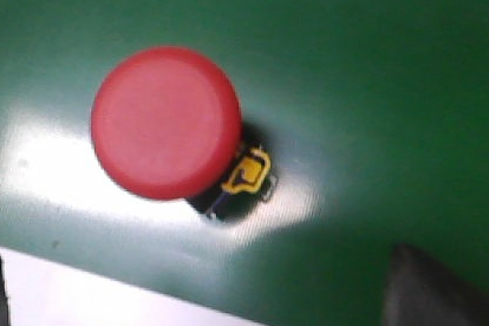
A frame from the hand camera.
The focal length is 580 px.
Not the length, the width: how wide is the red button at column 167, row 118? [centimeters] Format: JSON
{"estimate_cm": 3.7}

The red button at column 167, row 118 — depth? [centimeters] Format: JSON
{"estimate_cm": 14.0}

